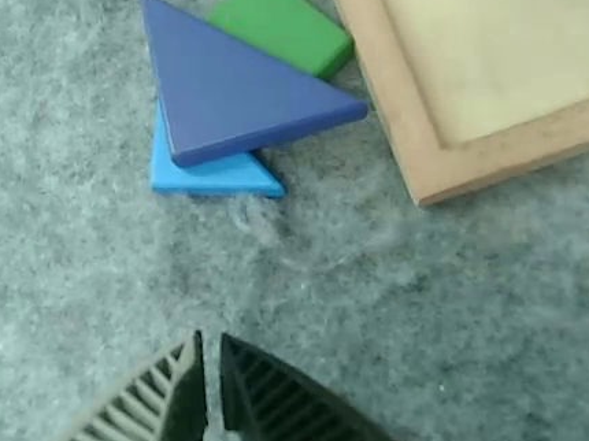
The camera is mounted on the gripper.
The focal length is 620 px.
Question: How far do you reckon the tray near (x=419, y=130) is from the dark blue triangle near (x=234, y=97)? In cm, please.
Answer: around 4.4 centimetres

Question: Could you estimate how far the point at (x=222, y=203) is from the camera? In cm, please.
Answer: around 15.8 centimetres

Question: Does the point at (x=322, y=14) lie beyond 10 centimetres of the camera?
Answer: yes

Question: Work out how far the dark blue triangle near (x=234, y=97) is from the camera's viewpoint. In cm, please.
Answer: around 14.3 centimetres

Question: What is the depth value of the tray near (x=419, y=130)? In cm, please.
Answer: around 14.9 centimetres

